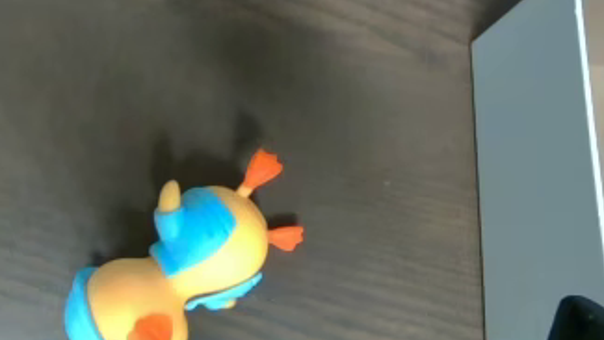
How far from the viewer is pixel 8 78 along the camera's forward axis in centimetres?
31.4

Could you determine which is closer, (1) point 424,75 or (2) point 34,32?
(2) point 34,32

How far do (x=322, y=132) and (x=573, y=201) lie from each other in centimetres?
13.5

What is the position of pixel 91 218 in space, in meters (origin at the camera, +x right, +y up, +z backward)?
(-0.109, -0.025, -0.310)

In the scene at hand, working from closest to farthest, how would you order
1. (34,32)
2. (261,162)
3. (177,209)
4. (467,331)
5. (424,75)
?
(177,209), (261,162), (34,32), (467,331), (424,75)

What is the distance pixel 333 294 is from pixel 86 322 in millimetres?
133

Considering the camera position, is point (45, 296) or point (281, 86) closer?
point (45, 296)

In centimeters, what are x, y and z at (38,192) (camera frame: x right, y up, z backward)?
(-13.7, -1.2, -30.5)

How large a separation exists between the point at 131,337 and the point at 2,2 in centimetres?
20.2

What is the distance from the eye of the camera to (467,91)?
387 millimetres

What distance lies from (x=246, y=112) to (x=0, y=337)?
0.559ft

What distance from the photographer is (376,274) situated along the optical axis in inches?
13.50

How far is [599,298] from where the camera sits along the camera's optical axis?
264 millimetres

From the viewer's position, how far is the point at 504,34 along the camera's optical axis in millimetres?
357

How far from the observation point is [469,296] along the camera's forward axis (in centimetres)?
35.4

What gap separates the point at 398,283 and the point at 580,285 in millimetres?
97

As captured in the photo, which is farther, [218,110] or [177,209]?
[218,110]

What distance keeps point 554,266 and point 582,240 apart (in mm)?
24

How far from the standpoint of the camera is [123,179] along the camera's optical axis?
1.044ft

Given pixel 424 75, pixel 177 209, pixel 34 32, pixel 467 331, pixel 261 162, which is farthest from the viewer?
pixel 424 75

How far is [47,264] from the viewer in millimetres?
299

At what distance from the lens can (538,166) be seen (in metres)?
0.312

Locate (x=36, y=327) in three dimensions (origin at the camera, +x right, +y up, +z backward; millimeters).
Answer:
(-130, -77, -292)
